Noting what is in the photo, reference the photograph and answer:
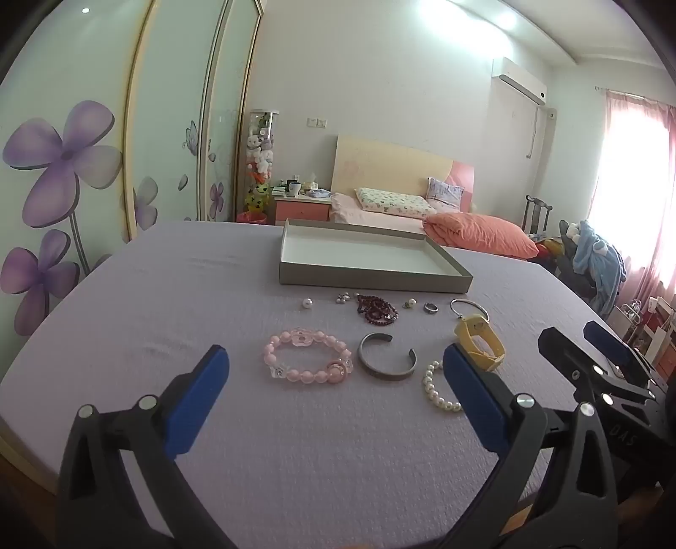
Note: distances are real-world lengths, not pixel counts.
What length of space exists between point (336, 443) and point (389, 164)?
7.904 ft

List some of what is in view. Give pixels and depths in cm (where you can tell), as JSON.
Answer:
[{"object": "thin silver bangle", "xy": [470, 308]}, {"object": "pink bead bracelet", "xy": [307, 359]}, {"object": "empty grey tray", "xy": [372, 279], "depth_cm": 38.3}, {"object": "yellow watch", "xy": [480, 342]}, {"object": "white pearl bracelet", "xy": [437, 391]}, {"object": "grey metal cuff", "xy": [387, 357], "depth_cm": 27.1}]

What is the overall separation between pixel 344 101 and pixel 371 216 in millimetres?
1150

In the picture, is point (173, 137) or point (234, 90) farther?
point (234, 90)

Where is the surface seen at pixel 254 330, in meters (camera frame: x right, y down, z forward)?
(-0.093, 0.061, 0.278)

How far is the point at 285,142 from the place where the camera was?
6.855 feet

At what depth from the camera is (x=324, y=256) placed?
467 mm

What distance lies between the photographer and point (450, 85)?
1.916 metres

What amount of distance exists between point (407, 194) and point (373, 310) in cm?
220.6

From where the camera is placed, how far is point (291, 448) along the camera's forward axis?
0.542 feet

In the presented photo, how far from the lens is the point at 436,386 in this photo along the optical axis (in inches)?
9.39

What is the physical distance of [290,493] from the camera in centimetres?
13.2

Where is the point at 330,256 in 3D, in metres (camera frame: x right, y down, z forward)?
(-0.012, -0.036, 0.470)

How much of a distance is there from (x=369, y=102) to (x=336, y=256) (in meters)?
2.185

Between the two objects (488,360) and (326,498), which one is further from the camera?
(488,360)

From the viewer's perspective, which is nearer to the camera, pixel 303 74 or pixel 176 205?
pixel 176 205

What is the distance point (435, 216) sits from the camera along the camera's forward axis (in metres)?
1.663

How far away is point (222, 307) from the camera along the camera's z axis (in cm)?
30.0
